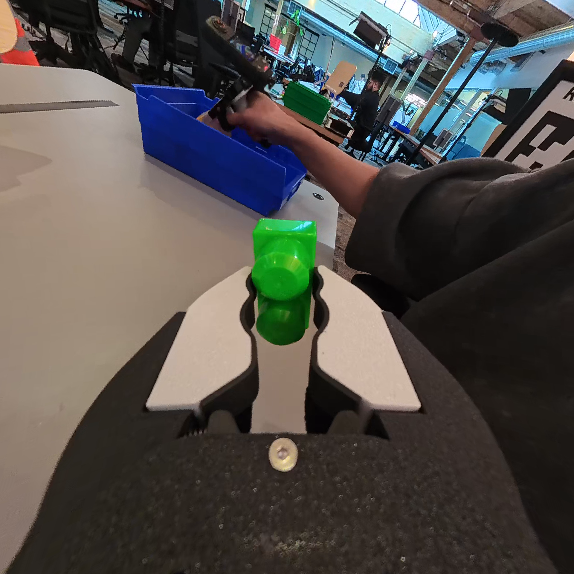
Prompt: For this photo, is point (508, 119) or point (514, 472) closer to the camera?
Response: Point (514, 472) is closer to the camera.

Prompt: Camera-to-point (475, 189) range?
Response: Roughly 0.348 metres from the viewpoint.

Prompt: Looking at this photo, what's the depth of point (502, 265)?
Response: Approximately 0.278 metres.

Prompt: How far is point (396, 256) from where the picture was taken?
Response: Close to 0.461 metres.

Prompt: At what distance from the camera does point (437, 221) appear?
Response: Close to 0.396 metres.

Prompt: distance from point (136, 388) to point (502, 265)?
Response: Around 0.363 metres.

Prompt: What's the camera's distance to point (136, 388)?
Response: The camera is 0.065 metres from point (136, 388).

